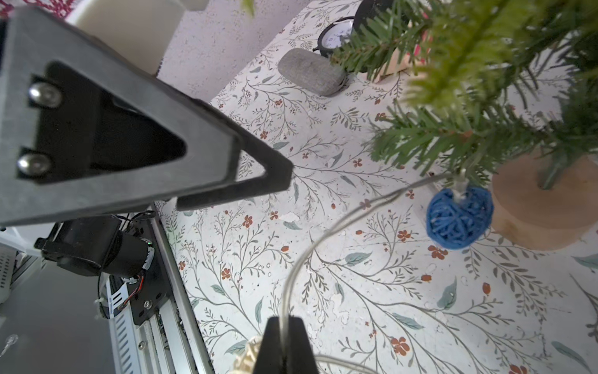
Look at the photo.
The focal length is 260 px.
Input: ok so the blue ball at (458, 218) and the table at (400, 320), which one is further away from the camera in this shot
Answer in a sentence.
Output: The farther one is the table.
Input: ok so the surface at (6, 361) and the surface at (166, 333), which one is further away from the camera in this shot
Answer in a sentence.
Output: The farther one is the surface at (6, 361).
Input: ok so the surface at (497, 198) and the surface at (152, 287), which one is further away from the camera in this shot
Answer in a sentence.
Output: The farther one is the surface at (152, 287).
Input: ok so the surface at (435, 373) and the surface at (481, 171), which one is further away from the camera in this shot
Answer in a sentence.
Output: The farther one is the surface at (435, 373).
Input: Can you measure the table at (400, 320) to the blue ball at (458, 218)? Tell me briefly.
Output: About 12.8 cm apart.
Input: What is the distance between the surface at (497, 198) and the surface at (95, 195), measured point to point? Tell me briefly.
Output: Estimated: 29.5 cm.
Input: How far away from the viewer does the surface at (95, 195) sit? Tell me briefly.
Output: 7.5 cm, roughly.
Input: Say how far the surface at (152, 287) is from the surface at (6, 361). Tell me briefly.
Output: Around 38.3 cm, point to point.
